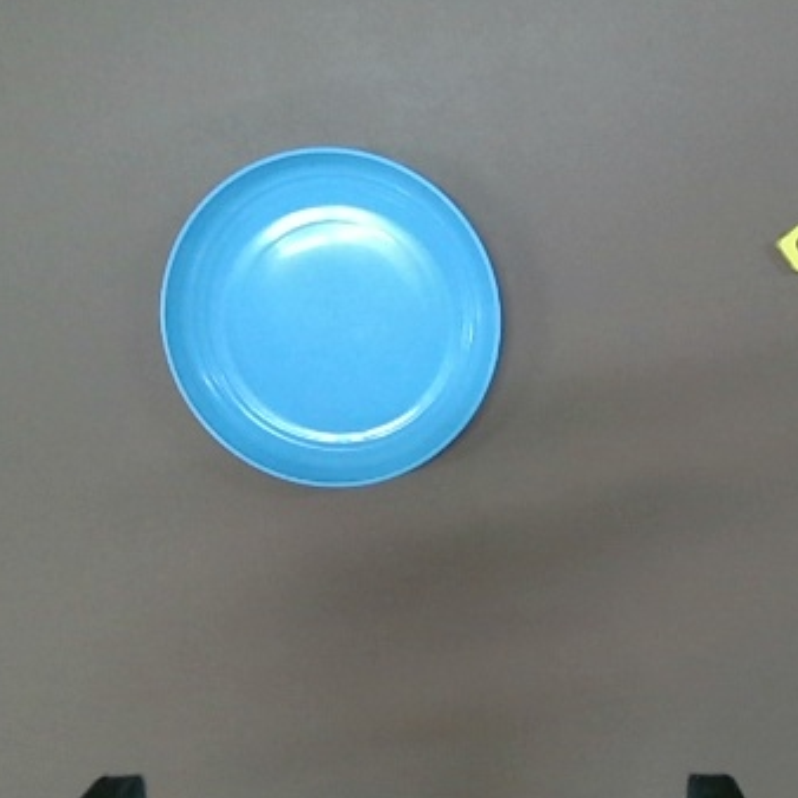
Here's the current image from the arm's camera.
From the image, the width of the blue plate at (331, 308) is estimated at 196 millimetres.
